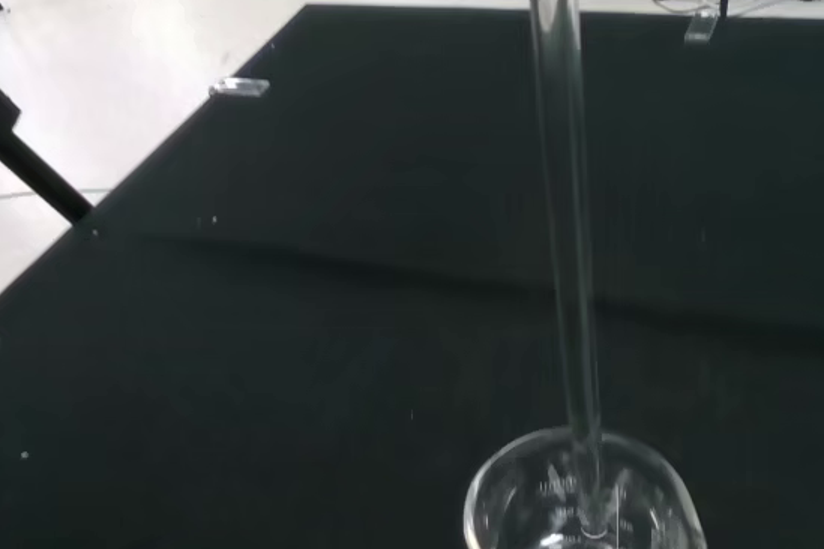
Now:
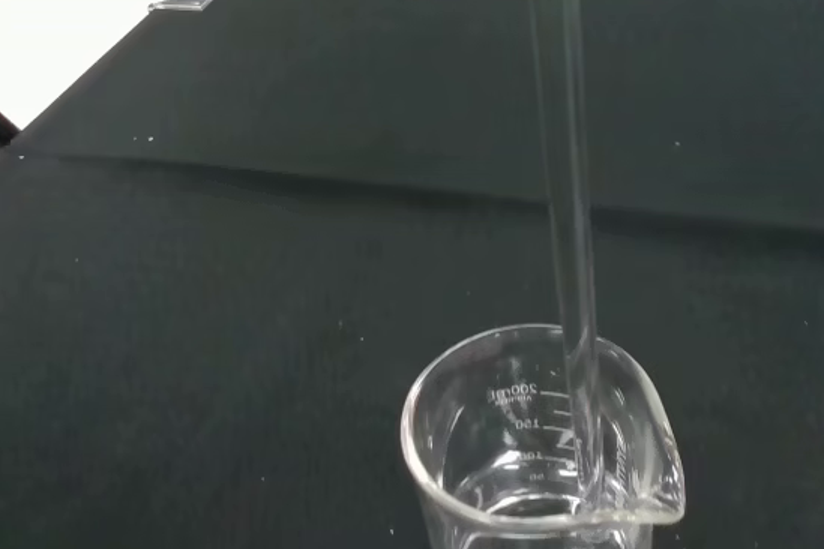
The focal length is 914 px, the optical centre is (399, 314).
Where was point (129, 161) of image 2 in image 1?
[195, 239]
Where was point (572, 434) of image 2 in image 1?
[610, 521]
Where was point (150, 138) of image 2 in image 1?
[214, 218]
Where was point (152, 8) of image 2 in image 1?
[213, 91]
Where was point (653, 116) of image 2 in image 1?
[681, 213]
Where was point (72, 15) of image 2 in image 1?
[115, 70]
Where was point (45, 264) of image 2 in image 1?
[119, 336]
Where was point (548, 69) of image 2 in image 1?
[583, 165]
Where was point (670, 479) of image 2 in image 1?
out of view
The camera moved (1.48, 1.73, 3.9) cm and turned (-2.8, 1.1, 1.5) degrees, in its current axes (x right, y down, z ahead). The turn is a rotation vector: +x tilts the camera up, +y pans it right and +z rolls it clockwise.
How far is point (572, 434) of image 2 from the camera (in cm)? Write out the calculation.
Match in image 1: (610, 521)
Lens distortion: small
With the camera's turn undone = (610, 521) rotated by (2.8, -1.1, -1.5) degrees = (594, 468)
Parallax in y = 468 - 434 = 34 px
Pixels from centre = 468 - 314 = 154 px
Depth = (focal length × move down - pixels from centre × move ahead) / parallax = (914 × 1.73 - 154 × 3.9) / 34 = (1581.22 - 600.6) / 34 = 980.62 / 34 = 28.8 cm
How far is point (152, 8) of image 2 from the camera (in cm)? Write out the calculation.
Match in image 1: (213, 91)
Lens distortion: small
With the camera's turn undone = (213, 91) rotated by (2.8, -1.1, -1.5) degrees = (186, 47)
Parallax in y = 47 - 8 = 39 px
Pixels from centre = 47 - 314 = -267 px
Depth = (focal length × move down - pixels from centre × move ahead) / parallax = (914 × 1.73 - (-267) × 3.9) / 39 = (1581.22 - (-1041.3)) / 39 = 2622.52 / 39 = 67.2 cm
